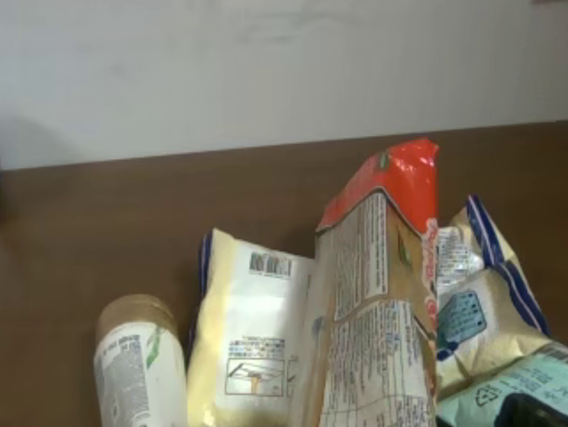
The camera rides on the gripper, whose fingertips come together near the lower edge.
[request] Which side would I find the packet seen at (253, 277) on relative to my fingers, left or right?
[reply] Right.
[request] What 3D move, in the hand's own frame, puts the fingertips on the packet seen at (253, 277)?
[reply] Right by 0.024 m, then down by 0.105 m, then forward by 0.223 m.
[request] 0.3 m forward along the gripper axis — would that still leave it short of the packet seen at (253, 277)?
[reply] No.
